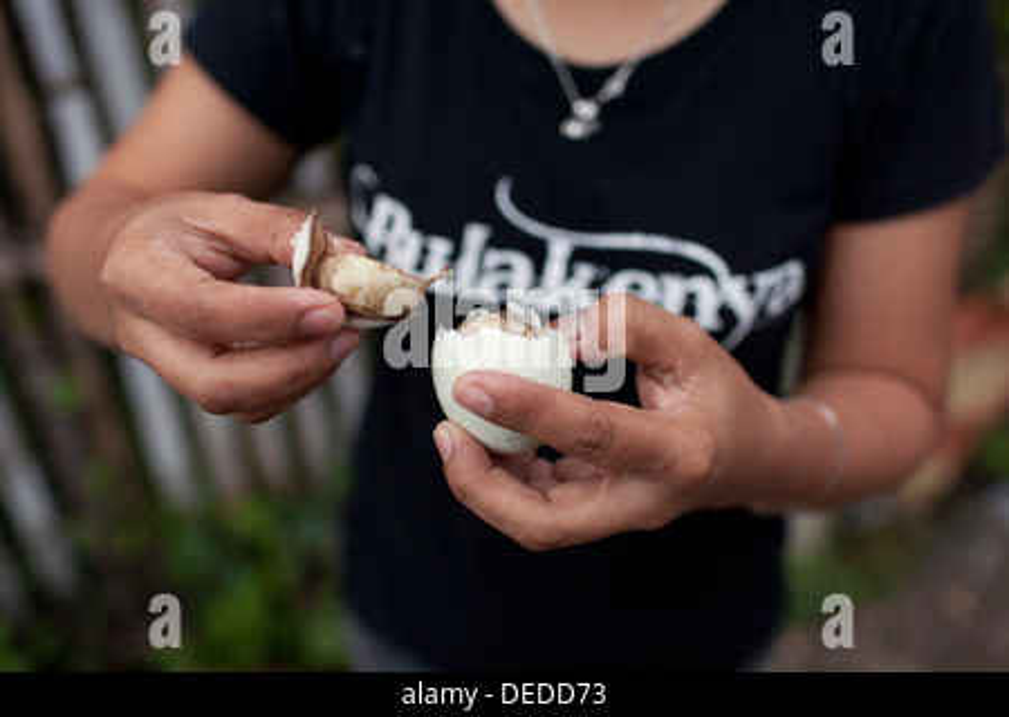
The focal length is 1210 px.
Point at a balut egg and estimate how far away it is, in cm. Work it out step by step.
Pixel: (498, 355)
Edge pixels: (449, 420), (541, 321)
Span in pixels = √((541 − 449)² + (420 − 321)²) = 135 px
Physical span ≈ 4.7 cm
Depth = focal length × physical span / span in pixels = 1210 × 4.7 / 135 = 42.1 cm
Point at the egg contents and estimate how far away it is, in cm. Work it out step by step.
Pixel: (357, 278)
Edge pixels: (292, 243), (415, 308)
Span in pixels = √((415 − 292)² + (308 − 243)²) = 139 px
Physical span ≈ 4.6 cm
Depth = focal length × physical span / span in pixels = 1210 × 4.6 / 139 = 40.0 cm
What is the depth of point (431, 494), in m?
0.542
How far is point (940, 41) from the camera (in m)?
0.454
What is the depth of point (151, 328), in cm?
40.6
